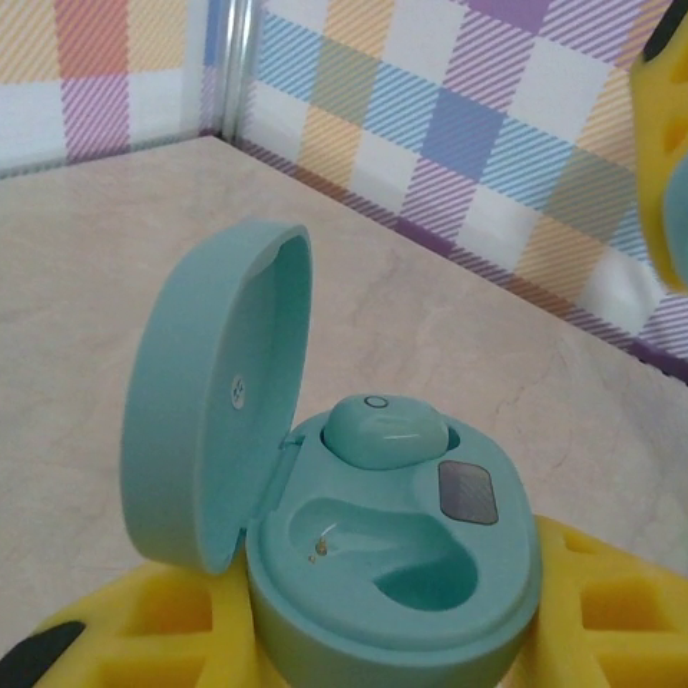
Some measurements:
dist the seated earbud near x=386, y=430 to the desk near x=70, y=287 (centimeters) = 45.4
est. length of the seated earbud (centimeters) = 2.1
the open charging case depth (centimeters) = 7.8
